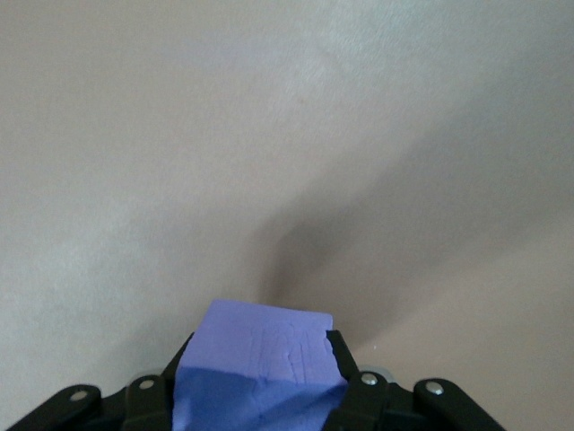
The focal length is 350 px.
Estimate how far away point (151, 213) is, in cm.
20.0
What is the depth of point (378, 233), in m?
0.20
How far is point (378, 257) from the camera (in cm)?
20.6
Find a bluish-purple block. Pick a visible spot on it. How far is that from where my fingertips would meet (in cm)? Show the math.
Where the fingertips would meet: pixel (266, 343), depth ≈ 16.4 cm
Bluish-purple block: pixel (257, 368), depth ≈ 12.4 cm
Forward = object depth - fingertip depth = 12.4 - 16.4 = -4.0 cm
Right of the fingertips ≈ 0.0 cm
Down from the fingertips ≈ -0.5 cm
Straight-line distance = sqrt(forward^2 + right^2 + down^2) = sqrt((-4.0)^2 + 0.0^2 + (-0.5)^2) = 4.0 cm
